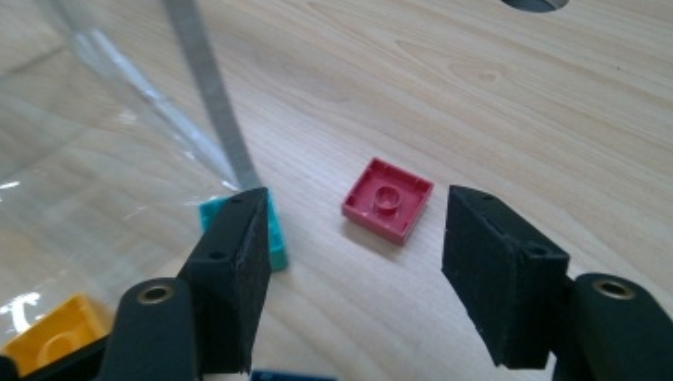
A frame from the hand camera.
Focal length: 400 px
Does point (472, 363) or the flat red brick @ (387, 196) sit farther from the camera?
The flat red brick @ (387, 196)
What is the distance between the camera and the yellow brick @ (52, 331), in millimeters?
149 mm
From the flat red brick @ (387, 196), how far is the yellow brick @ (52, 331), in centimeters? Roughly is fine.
15 cm
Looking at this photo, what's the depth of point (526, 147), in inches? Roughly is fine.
8 in
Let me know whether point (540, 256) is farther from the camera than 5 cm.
Yes
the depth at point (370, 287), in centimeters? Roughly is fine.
17 cm
